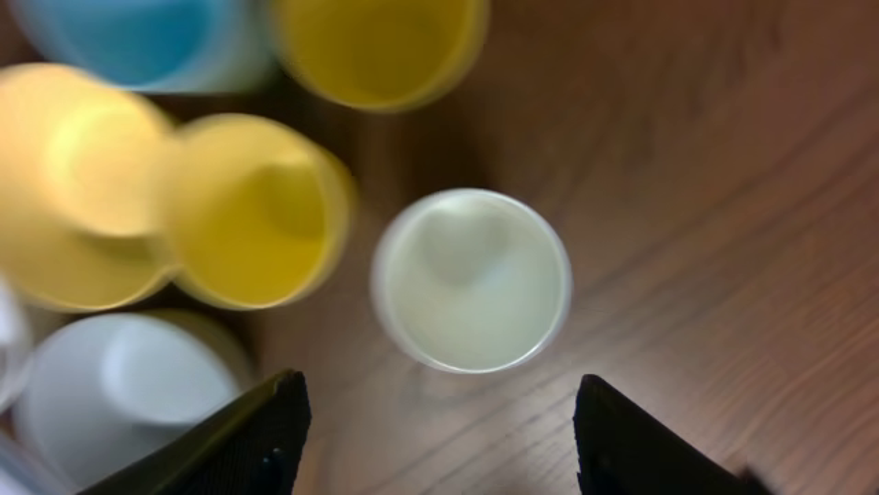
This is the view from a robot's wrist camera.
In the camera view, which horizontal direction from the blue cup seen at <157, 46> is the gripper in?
Right.

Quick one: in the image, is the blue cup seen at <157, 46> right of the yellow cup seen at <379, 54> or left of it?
Left.

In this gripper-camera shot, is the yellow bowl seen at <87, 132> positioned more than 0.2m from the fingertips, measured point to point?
Yes.

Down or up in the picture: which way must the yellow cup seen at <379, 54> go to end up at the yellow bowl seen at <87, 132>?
Down.

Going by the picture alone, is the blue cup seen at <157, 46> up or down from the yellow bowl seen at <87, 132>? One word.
Up.

